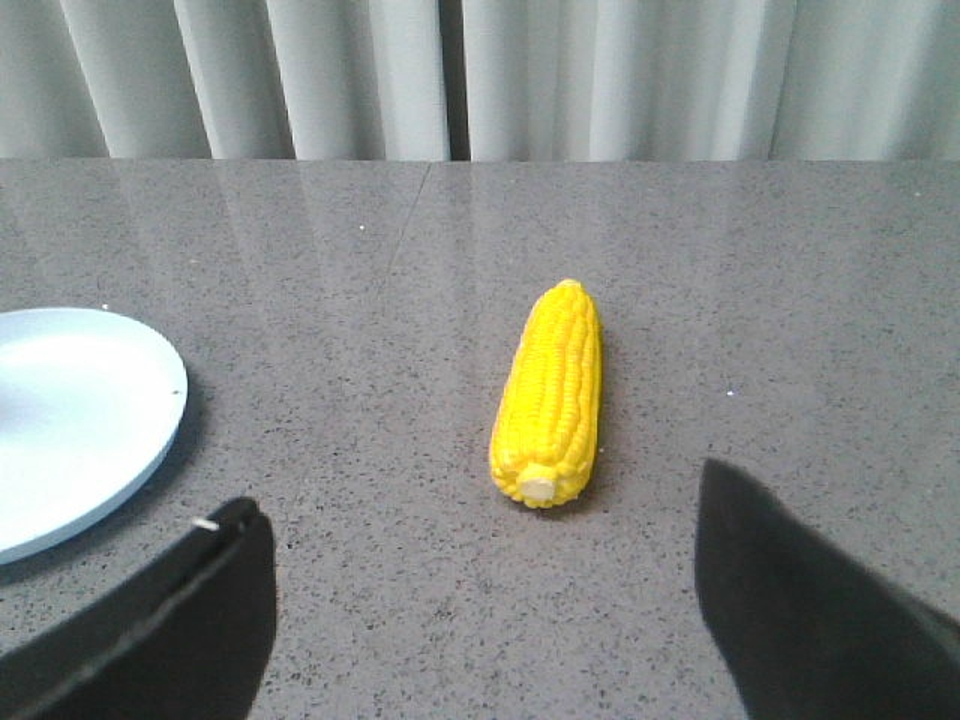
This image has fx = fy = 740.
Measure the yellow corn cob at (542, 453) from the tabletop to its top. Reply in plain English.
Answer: Its top is 4.7 cm up.
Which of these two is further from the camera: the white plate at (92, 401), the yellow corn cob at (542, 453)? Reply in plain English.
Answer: Probably the white plate.
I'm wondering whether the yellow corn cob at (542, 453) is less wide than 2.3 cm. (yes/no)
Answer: No.
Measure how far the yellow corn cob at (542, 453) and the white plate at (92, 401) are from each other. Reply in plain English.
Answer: They're about 27.8 cm apart.
